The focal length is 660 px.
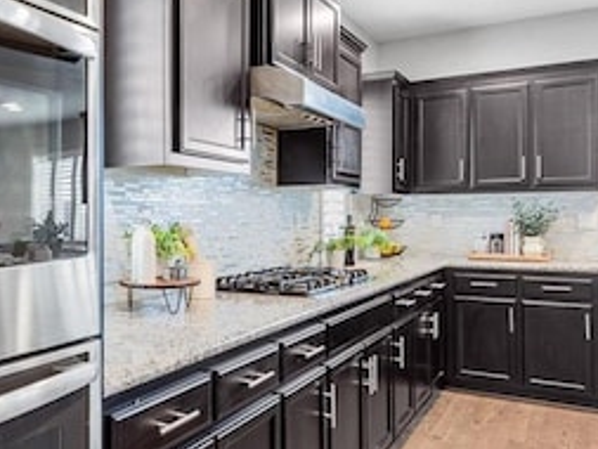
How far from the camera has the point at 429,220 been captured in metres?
5.75

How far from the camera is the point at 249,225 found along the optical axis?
3602mm

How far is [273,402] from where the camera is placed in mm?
2085

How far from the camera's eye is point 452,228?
18.7 ft

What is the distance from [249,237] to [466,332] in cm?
211

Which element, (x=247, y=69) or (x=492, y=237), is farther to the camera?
(x=492, y=237)

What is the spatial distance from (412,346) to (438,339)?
0.89 metres

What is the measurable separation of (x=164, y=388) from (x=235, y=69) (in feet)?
4.66

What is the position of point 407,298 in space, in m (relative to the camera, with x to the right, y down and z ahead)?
(0.57, 0.42, 3.90)

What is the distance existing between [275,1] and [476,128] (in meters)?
2.91

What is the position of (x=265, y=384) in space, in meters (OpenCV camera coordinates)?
(-0.12, 0.49, 2.05)

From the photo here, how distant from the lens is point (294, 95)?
8.91 feet

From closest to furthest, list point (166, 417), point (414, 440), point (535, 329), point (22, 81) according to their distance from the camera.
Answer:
point (22, 81), point (166, 417), point (414, 440), point (535, 329)

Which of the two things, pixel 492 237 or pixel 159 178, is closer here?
pixel 159 178

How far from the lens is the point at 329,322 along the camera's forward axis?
261 centimetres

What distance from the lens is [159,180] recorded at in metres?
2.71

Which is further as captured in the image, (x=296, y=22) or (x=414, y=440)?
(x=414, y=440)

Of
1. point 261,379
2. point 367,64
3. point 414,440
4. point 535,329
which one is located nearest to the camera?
point 261,379

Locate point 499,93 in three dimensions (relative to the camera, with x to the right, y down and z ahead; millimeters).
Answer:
(1441, -991, 5249)

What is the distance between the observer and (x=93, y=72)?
1.15 metres

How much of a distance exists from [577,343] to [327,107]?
8.85 ft

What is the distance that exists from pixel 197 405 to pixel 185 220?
1.37 meters

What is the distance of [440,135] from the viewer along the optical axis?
5.41 meters
